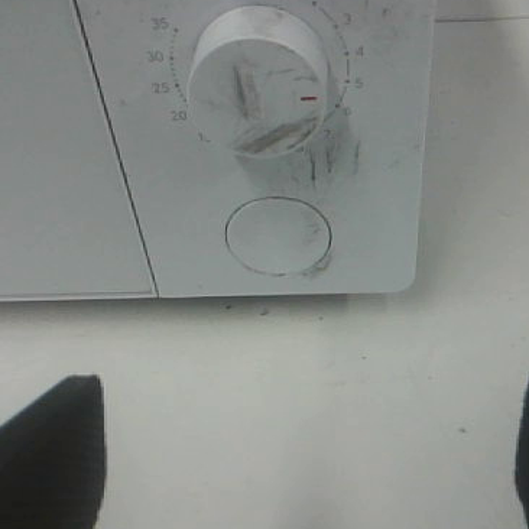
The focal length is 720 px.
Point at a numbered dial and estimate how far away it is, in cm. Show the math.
Pixel: (259, 75)
Endpoints: (257, 6), (257, 156)
Apparent size = 156 - 6 = 150 px
True size ≈ 3.9 cm
Depth = focal length × true size / apparent size = 720 × 3.9 / 150 = 18.7 cm
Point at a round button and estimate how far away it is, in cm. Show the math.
Pixel: (278, 237)
Endpoints: (226, 237), (330, 237)
Apparent size = 330 - 226 = 104 px
True size ≈ 3.5 cm
Depth = focal length × true size / apparent size = 720 × 3.5 / 104 = 24.2 cm
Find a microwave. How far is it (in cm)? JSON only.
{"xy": [104, 109], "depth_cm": 21.1}
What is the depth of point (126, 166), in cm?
22.4
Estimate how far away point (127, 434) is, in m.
0.242
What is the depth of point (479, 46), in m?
0.438
